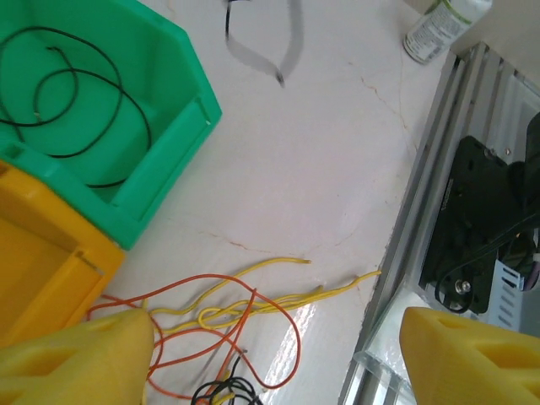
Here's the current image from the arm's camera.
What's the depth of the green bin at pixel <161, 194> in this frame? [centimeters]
Maybe 20.4 centimeters.
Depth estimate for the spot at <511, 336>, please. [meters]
The spot at <511, 336> sits about 0.071 meters away.
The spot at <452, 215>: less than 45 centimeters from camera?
Yep.
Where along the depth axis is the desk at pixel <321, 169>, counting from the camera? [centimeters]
It's 29.9 centimeters away.
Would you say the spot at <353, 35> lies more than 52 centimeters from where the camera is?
Nope.
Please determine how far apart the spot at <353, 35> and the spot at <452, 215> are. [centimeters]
Roughly 23.4 centimeters.
